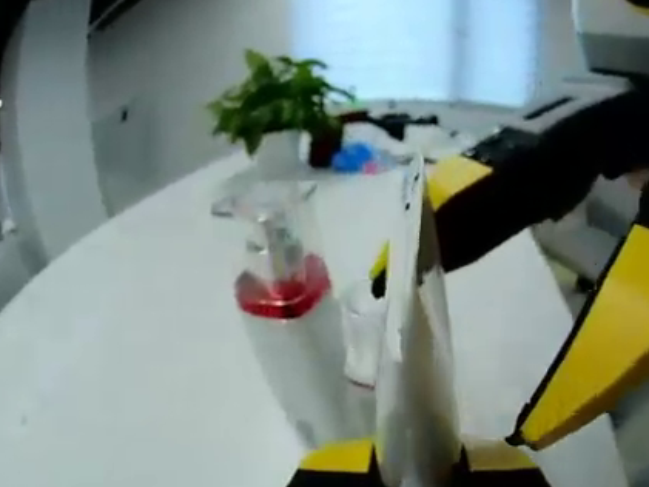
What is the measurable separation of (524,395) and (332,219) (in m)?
0.419

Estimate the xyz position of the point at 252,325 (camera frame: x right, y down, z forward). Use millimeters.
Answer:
(-33, 35, 141)

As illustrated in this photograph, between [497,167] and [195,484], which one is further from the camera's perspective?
[195,484]

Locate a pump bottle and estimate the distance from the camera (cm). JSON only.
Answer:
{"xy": [285, 321], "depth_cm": 13.2}

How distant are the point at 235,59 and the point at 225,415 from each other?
8.102 ft

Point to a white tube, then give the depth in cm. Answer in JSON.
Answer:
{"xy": [415, 336], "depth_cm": 6.6}

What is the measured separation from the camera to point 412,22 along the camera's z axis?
173.8cm

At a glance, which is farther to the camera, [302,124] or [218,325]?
[302,124]

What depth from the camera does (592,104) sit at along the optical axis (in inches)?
3.02

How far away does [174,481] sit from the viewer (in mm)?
172

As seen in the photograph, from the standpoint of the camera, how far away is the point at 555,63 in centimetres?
150.9

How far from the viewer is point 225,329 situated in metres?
0.327

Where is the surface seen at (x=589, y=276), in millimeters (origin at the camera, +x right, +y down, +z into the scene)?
(942, 85, 892)

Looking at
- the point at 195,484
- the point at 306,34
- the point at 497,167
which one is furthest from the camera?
the point at 306,34

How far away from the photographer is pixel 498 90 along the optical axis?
1789mm

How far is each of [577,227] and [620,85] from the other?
1.573 meters

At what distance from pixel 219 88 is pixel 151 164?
0.931 m

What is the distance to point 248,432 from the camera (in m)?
0.208

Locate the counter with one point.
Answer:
(113, 429)

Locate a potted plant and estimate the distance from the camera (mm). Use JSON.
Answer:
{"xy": [275, 102], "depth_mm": 770}

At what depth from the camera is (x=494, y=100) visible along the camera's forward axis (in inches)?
72.17
